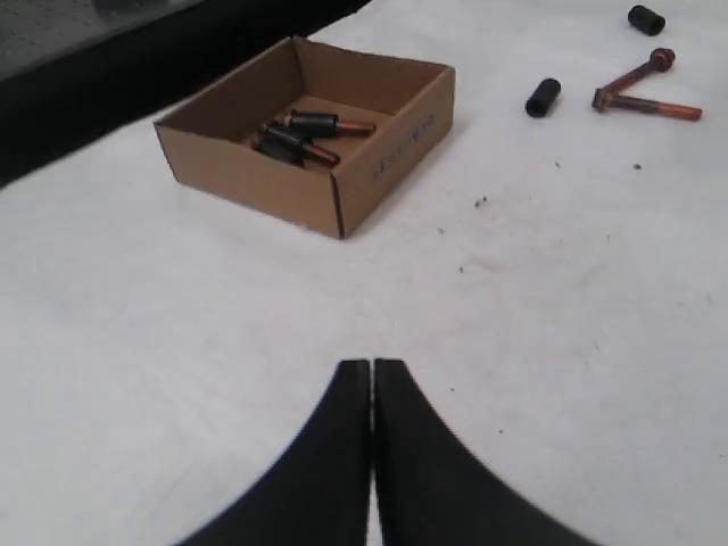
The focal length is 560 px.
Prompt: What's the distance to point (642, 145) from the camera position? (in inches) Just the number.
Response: 15.5

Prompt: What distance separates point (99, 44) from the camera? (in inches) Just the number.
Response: 19.2

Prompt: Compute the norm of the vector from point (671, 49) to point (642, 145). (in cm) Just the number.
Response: 16.0

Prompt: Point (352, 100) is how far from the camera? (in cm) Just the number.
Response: 46.6

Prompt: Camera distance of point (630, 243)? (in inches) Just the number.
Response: 12.8

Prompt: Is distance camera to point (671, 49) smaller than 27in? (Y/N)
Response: Y.

